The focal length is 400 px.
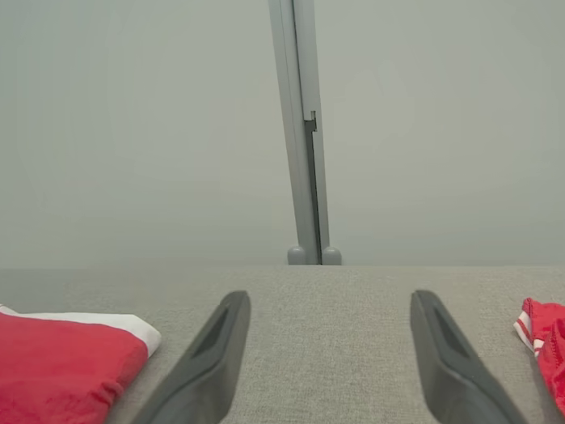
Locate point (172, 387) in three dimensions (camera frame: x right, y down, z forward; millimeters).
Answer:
(-21, 33, 74)

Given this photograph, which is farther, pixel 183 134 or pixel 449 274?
pixel 183 134

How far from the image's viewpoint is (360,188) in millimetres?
766

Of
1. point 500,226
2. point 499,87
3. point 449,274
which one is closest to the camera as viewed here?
point 449,274

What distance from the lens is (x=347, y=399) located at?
0.873 feet

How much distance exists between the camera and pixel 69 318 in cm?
34.7

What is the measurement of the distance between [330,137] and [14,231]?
2.561 ft

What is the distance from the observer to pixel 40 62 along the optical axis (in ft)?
2.70

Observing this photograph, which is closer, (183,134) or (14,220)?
(183,134)

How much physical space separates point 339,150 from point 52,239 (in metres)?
0.70

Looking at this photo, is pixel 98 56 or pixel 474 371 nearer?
pixel 474 371

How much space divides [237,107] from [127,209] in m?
0.34

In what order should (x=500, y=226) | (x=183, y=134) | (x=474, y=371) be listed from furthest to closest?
(x=183, y=134) → (x=500, y=226) → (x=474, y=371)

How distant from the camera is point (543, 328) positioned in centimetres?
28.4

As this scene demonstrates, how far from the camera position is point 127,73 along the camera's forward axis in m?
0.79

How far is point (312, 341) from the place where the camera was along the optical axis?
13.03 inches

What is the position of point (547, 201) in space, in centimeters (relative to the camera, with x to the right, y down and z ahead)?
(47.8, -2.1, 68.6)

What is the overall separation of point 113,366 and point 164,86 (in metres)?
0.61

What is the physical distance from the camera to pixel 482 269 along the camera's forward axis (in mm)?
440

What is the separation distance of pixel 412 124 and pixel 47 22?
67.3 cm

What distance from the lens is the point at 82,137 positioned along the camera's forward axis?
86.3 centimetres

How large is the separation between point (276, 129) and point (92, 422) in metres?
0.60

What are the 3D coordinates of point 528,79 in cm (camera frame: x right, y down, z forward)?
(39.1, -21.2, 63.0)
